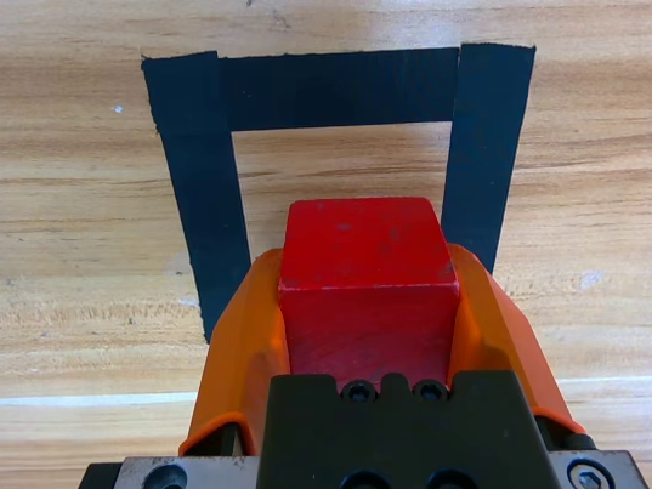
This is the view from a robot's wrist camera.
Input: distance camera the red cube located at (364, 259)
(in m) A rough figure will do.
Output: 0.11
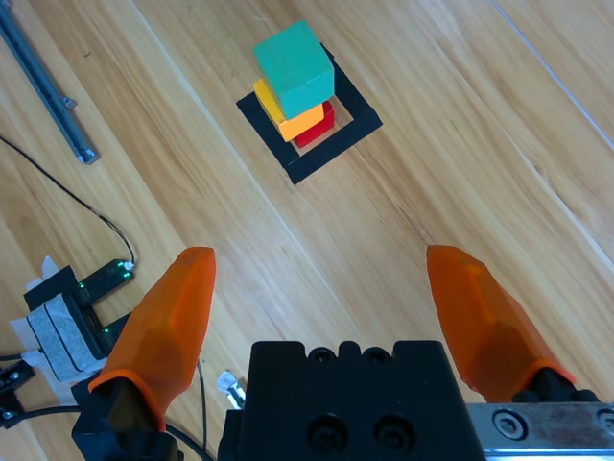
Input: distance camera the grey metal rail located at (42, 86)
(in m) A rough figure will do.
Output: 0.37
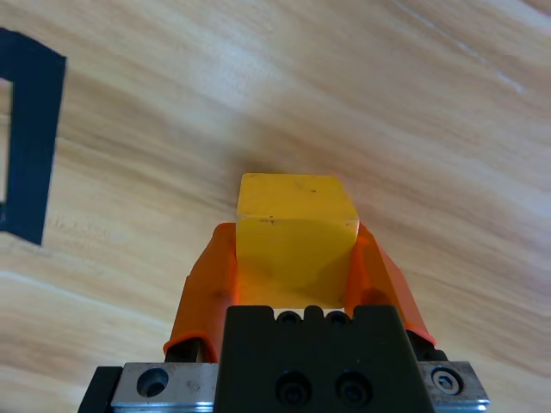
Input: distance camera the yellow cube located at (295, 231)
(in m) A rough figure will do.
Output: 0.12
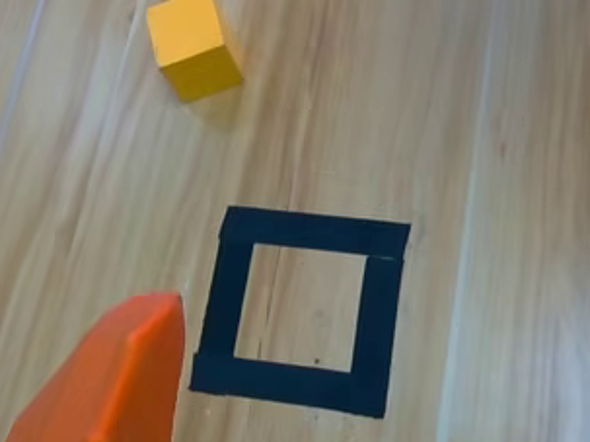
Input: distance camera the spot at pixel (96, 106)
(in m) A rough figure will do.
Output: 0.47
